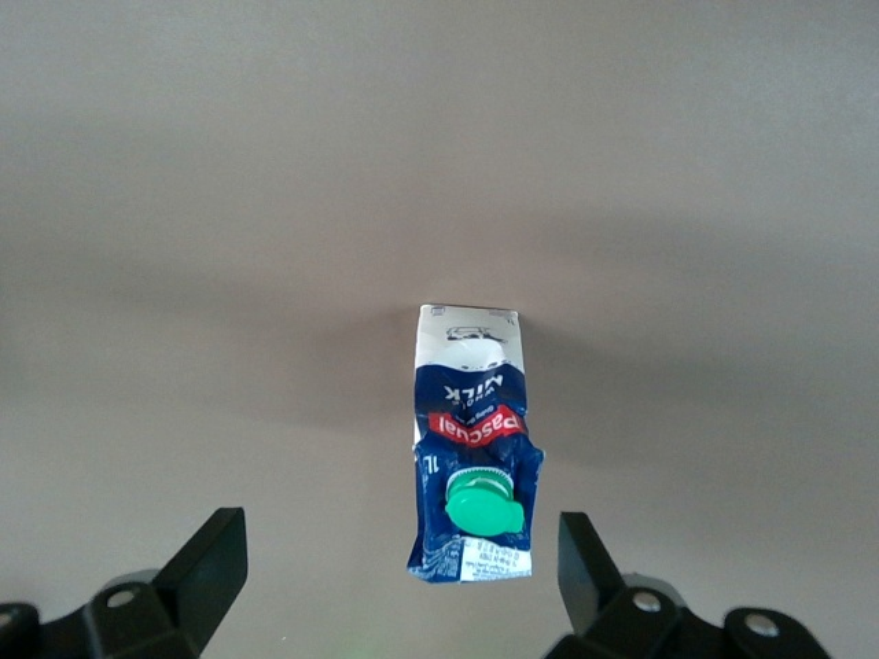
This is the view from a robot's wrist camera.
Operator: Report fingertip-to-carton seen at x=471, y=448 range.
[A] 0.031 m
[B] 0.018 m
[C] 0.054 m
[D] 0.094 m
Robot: D
